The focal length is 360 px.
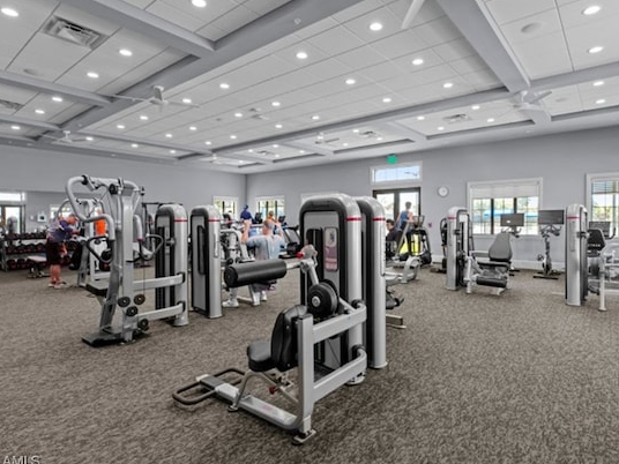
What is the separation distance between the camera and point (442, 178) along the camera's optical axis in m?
10.0

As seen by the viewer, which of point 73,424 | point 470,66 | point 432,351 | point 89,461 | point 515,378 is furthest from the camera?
point 470,66

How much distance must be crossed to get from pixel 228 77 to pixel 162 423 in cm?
484

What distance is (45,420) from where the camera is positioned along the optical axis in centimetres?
239

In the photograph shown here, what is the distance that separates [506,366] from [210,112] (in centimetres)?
671

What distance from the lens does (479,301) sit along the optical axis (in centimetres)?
534

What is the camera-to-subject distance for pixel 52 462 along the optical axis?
1.99 meters

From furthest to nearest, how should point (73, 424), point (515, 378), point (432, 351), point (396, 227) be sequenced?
point (396, 227) > point (432, 351) > point (515, 378) > point (73, 424)

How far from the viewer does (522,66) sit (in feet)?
16.3

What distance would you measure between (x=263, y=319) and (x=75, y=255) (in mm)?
2720

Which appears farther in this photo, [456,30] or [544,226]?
[544,226]

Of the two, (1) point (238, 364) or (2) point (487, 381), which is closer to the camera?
(2) point (487, 381)

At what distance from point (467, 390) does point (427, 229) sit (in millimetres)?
8240

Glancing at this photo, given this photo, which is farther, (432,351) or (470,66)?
(470,66)

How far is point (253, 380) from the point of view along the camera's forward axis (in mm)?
2911

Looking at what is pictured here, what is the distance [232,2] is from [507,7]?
2.85m

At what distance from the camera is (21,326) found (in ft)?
14.8

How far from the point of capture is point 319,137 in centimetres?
942

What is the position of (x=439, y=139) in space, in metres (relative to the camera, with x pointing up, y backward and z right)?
(2.39, -9.06, 3.35)

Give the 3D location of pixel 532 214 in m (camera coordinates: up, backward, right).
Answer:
(0.45, -8.63, 5.55)

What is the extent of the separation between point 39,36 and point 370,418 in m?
5.56

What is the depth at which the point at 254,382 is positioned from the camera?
2.88 m

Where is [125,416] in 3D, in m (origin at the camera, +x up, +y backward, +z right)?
(-1.19, -2.42, -1.18)
